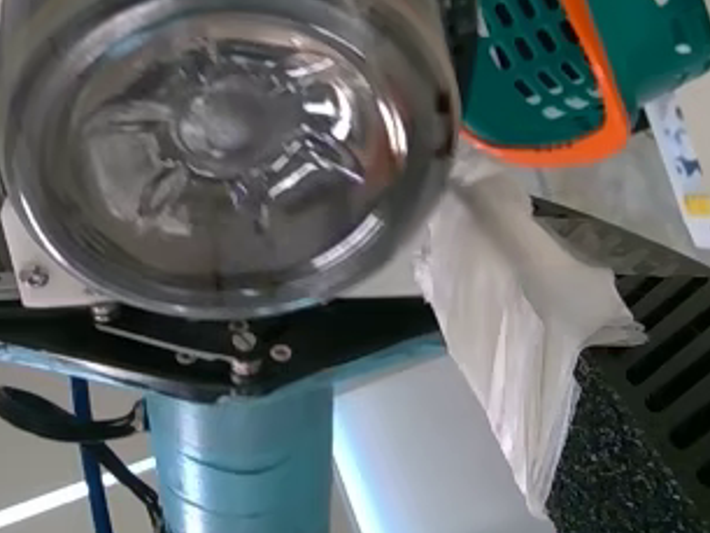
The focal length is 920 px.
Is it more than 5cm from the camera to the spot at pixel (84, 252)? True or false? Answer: true
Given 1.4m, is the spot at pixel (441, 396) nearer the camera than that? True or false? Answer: false
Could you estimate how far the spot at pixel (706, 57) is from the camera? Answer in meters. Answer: approx. 0.508m
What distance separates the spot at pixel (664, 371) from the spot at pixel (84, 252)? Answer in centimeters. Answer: approx. 6.5cm
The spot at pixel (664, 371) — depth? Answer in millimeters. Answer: approx. 85mm
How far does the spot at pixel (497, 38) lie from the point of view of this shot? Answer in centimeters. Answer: approx. 73.6cm
